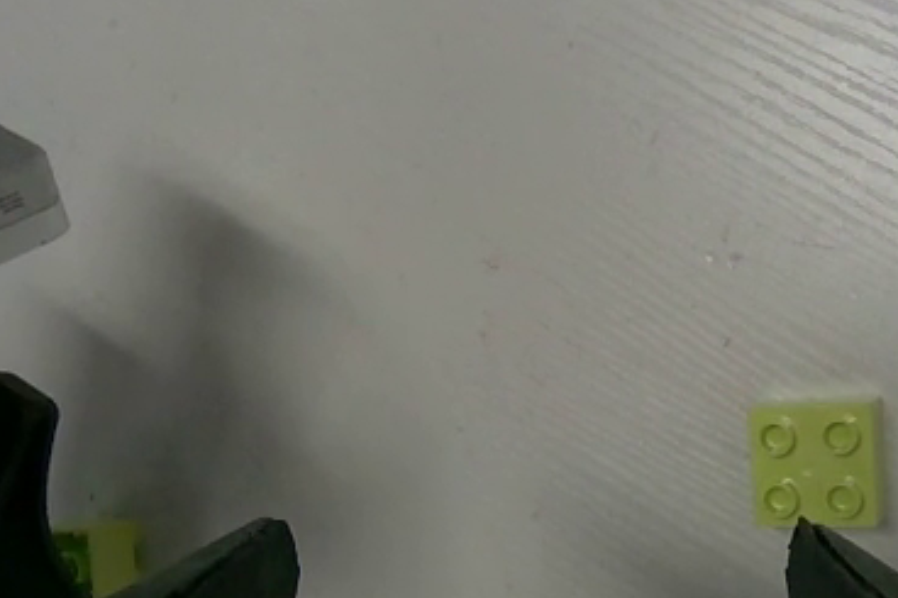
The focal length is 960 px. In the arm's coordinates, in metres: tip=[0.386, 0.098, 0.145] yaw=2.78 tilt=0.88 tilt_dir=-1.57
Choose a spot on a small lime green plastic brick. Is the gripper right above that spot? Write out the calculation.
Small lime green plastic brick: at (816, 447)
Going straight down, the gripper lands at: (747, 461)
Gap right in the picture ≈ 0.023 m
Gap up in the picture ≈ 0.008 m
Picture right, in the arm's axes = (cos(yaw), sin(yaw)) = (cos(2.78), sin(2.78)) = (-0.935, 0.354)
Picture up, in the arm's axes = (-sin(yaw), cos(yaw)) = (-0.354, -0.935)
Move = gap right × picture right + gap up × picture up = 0.023 × (-0.935, 0.354) + 0.008 × (-0.354, -0.935) = (-0.024, 0.001) m
Goal = tip + move = (0.386, 0.098) + (-0.024, 0.001) = (0.362, 0.099) m
Distance to move = √((-0.024)² + 0.001²) = 0.024 m
Lined up (within 0.02 m)? 0.024 ≥ 0.02, so no
